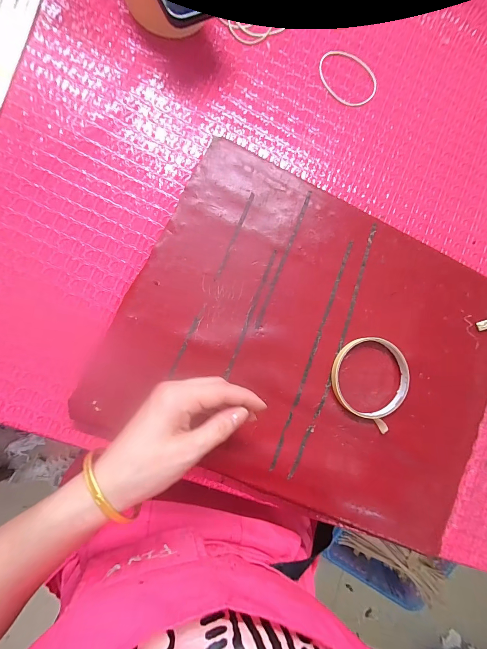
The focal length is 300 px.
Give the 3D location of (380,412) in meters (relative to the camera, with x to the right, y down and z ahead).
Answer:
(0.140, 0.090, 0.307)

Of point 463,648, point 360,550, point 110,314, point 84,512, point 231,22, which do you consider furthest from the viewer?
point 463,648

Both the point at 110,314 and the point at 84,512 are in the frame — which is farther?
the point at 110,314

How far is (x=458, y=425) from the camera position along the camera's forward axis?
0.328m

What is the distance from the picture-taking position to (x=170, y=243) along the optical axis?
29.3 centimetres

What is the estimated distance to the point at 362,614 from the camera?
1.095 m

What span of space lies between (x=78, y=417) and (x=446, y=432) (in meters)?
0.377

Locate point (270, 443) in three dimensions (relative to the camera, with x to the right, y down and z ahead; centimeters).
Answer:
(2.7, 11.8, 29.7)

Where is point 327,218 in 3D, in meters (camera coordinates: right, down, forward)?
(0.090, -0.113, 0.318)

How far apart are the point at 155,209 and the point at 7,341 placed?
19.2 cm

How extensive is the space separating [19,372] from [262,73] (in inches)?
16.06

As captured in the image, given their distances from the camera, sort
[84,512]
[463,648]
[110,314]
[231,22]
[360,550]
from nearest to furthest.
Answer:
[84,512] → [110,314] → [231,22] → [360,550] → [463,648]

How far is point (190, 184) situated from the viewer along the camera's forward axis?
29.7 cm

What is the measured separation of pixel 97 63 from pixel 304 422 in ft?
1.413

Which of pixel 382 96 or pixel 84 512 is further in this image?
pixel 382 96

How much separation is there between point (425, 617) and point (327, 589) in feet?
1.398

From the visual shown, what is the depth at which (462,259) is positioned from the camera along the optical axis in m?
0.367

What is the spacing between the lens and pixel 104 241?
0.302 m

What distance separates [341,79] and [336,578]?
1.460m

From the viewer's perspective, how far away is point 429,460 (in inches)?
12.71

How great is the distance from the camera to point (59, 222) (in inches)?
11.71

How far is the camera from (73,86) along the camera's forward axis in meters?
0.308

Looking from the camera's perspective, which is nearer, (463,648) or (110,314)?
(110,314)
